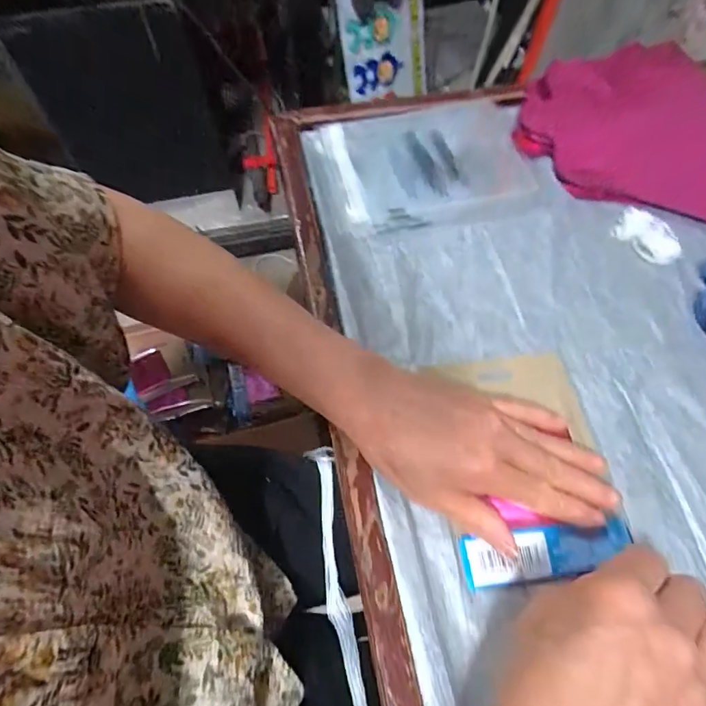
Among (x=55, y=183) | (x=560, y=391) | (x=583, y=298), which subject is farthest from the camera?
(x=583, y=298)

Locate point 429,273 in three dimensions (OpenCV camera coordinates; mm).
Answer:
(66, -69, 390)

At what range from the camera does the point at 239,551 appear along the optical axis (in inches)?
13.74

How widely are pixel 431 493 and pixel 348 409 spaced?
74 mm

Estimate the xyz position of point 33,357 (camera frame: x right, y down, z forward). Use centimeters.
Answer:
(-16.3, 0.2, 22.8)

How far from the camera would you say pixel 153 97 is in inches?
39.92

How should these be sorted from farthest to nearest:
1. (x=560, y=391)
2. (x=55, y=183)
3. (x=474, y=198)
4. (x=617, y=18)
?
(x=617, y=18) → (x=474, y=198) → (x=560, y=391) → (x=55, y=183)

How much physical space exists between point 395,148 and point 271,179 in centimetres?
81.9

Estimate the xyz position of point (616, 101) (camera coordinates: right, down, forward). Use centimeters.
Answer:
(29.1, -27.8, 50.0)

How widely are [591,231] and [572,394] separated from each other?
17.5 cm

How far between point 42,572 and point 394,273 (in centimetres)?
30.8

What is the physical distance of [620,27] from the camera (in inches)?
24.71

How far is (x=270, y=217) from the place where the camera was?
120.3 centimetres

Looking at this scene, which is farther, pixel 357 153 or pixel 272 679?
pixel 357 153

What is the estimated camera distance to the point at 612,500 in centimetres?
29.8

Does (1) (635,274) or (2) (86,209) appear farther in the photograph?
(1) (635,274)

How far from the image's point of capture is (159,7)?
766mm

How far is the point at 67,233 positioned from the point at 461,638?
33.3 cm

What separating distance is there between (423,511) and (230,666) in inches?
6.72

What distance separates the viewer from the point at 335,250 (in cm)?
39.0

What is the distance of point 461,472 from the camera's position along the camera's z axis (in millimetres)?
271

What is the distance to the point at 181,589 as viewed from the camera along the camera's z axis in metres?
0.32

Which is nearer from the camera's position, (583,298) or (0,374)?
(0,374)
